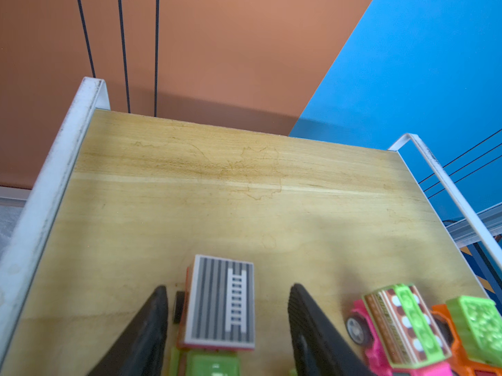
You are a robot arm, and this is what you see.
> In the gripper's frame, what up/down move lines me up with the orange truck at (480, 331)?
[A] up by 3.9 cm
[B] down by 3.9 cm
[B]
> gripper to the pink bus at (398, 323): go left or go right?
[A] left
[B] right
[B]
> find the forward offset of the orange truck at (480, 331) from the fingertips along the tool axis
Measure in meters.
0.009 m
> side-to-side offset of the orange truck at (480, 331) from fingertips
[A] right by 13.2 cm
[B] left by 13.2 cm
[A]
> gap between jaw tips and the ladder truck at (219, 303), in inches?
0.3 in
